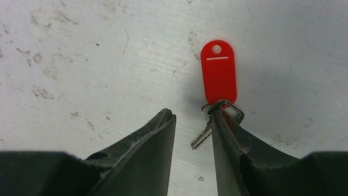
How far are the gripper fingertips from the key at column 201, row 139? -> ~39 mm.
